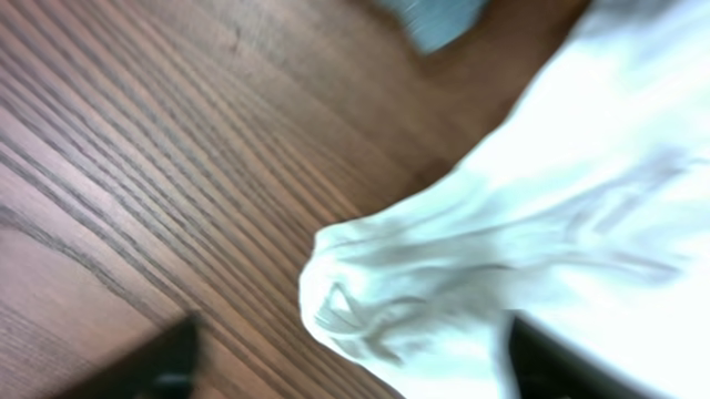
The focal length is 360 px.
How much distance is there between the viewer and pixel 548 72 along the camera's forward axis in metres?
0.160

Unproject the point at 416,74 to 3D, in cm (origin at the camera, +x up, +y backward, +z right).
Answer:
(5.5, -15.7, 2.6)

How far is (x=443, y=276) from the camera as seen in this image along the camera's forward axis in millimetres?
175

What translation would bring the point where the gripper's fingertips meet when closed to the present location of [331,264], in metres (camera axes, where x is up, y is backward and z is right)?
(0.003, -0.078, -0.011)

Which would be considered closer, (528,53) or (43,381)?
(528,53)

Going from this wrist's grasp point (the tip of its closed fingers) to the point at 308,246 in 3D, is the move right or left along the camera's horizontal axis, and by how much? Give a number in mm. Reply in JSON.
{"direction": "left", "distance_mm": 21}

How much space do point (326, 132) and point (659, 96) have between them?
0.155 metres

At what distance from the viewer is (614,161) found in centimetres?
17.0

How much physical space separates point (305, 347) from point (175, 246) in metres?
0.081

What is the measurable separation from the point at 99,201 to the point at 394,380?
0.159m

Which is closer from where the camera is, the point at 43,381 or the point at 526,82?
the point at 526,82

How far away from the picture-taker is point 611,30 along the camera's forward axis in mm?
155

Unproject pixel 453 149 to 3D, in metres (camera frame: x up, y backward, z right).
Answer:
(0.023, -0.165, 0.044)

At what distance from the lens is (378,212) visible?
6.68 inches

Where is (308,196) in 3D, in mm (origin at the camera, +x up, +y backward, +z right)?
(2, -167, -22)

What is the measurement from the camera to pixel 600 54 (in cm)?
15.9

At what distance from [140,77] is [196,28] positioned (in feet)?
0.105

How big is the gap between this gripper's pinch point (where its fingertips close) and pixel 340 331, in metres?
0.080

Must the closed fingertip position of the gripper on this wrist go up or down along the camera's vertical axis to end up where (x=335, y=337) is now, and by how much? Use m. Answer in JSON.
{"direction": "down", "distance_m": 0.031}

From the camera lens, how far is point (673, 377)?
196 millimetres

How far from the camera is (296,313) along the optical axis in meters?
0.179

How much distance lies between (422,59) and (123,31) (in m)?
0.125

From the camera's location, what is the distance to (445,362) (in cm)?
16.9

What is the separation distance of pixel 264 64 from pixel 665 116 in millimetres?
185
